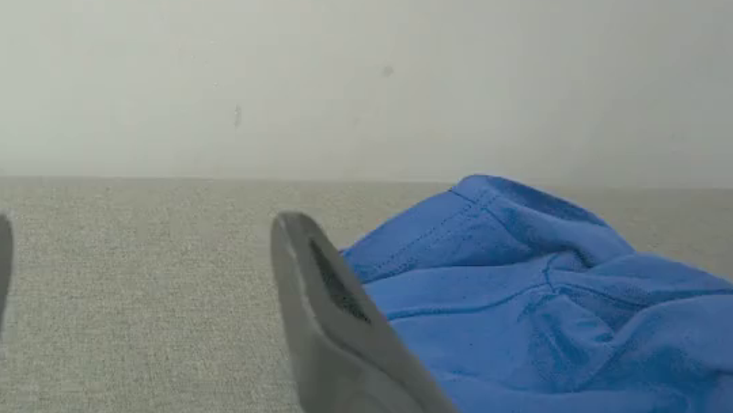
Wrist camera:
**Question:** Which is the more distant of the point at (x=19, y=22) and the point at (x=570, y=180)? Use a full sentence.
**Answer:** Comparing how far the point at (x=19, y=22) and the point at (x=570, y=180) are from the camera, the farther is the point at (x=570, y=180).

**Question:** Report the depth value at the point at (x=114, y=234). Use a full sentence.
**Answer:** From the lens, the point at (x=114, y=234) is about 35.9 cm away.

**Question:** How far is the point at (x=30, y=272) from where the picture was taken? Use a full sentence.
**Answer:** From the lens, the point at (x=30, y=272) is about 31.1 cm away.

